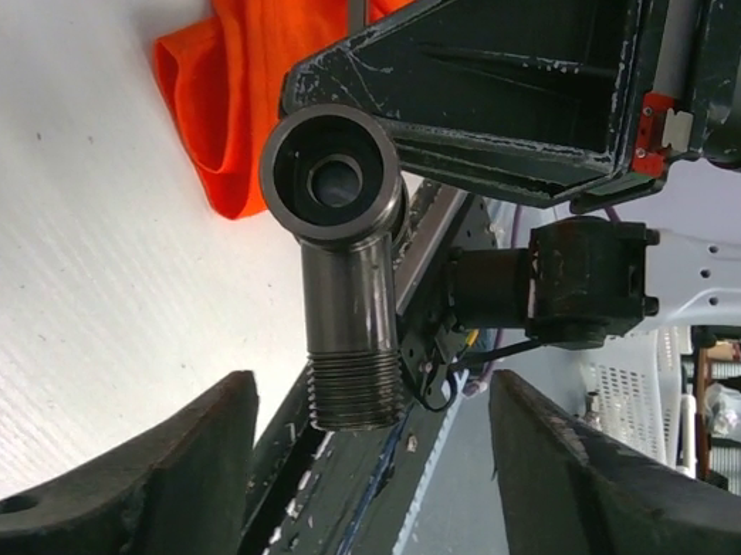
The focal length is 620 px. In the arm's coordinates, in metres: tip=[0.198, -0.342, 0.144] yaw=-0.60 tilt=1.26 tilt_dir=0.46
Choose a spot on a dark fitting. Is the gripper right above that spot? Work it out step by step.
Dark fitting: at (331, 179)
Spot straight below the gripper: (59, 375)
Error right in the picture: about -0.033 m, ignoring height (the point only appears right of the landing spot because of the viewpoint)
Error up in the picture: about 0.040 m
Picture right, in the arm's axes = (cos(yaw), sin(yaw)) = (cos(-0.60), sin(-0.60)) = (0.825, -0.565)
Picture up, in the arm's axes = (-sin(yaw), cos(yaw)) = (0.565, 0.825)
Move = error right * picture right + error up * picture up = -0.033 * (0.825, -0.565) + 0.040 * (0.565, 0.825) = (-0.005, 0.052) m
Target = tip + move = (0.198, -0.342) + (-0.005, 0.052) = (0.193, -0.290) m
Distance to move = sqrt((-0.005)^2 + 0.052^2) = 0.052 m
Lined up (within 0.02 m)? 0.052 >= 0.02, so no
